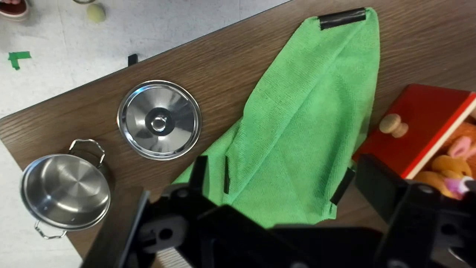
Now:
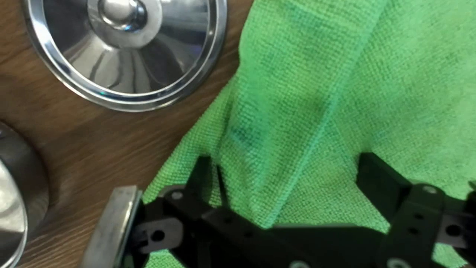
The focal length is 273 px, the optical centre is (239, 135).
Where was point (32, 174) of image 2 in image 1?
[109, 182]
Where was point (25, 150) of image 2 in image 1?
[105, 170]
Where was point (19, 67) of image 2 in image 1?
[110, 136]
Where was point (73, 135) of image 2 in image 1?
[128, 166]
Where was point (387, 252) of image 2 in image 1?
on the gripper
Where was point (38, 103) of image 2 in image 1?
[115, 151]
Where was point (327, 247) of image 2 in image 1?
on the gripper
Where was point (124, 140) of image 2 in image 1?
[151, 171]
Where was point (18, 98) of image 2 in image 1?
[106, 148]
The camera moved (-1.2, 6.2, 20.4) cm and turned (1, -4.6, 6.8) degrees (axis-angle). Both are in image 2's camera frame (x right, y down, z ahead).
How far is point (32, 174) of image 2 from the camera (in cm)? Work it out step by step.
Same point in image 1: (109, 182)
Lens distortion: small
Without the rotation = (109, 182) rotated by (-1, 4.6, -6.8) degrees = (141, 199)
Parallax in x = 141 − 32 = 109 px
Pixels from centre = 141 − 239 = -98 px
Depth = (focal length × move right − pixels from centre × move ahead) / parallax = (273 × (-1.2) − (-98) × 20.4) / 109 = (-327.6 − (-1999.2)) / 109 = 1671.6 / 109 = 15.3 cm
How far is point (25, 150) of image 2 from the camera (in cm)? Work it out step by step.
Same point in image 1: (105, 170)
Lens distortion: small
Without the rotation = (105, 170) rotated by (-1, 4.6, -6.8) degrees = (136, 187)
Parallax in x = 136 − 25 = 111 px
Pixels from centre = 136 − 239 = -103 px
Depth = (focal length × move right − pixels from centre × move ahead) / parallax = (273 × (-1.2) − (-103) × 20.4) / 111 = (-327.6 − (-2101.2)) / 111 = 1773.6 / 111 = 16.0 cm
